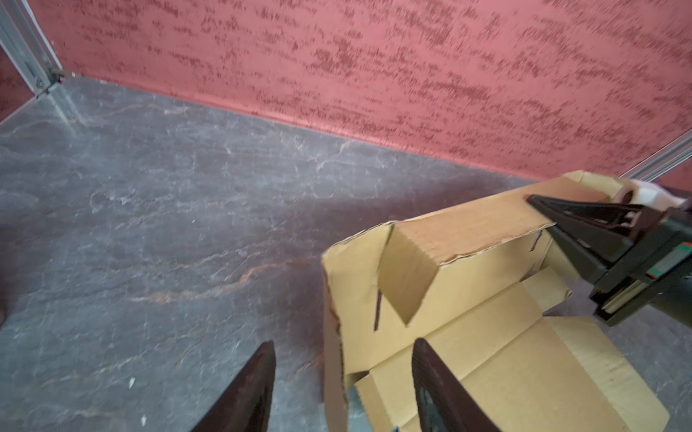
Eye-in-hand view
the box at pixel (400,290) side relative to gripper (left/right): right
camera depth of the box: 17 centimetres
